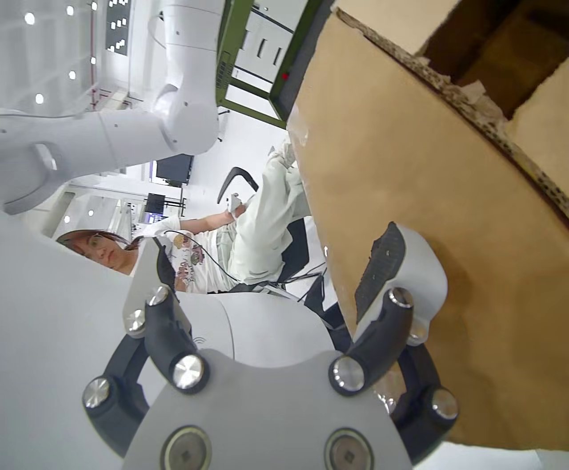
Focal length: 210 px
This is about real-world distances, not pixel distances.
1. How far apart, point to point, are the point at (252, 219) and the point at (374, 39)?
0.442 m
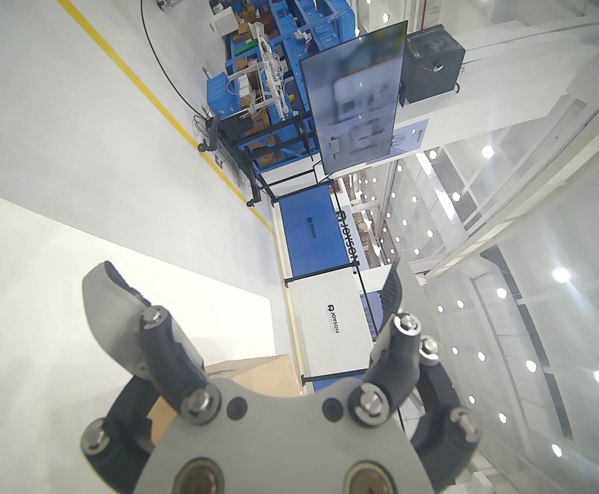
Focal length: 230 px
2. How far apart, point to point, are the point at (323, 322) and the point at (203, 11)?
4.743 m
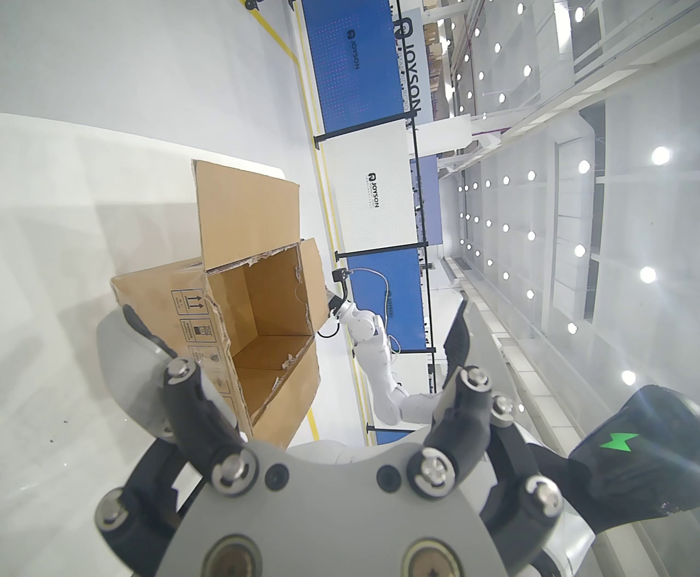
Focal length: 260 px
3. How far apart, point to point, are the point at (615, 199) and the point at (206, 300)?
5.644 m
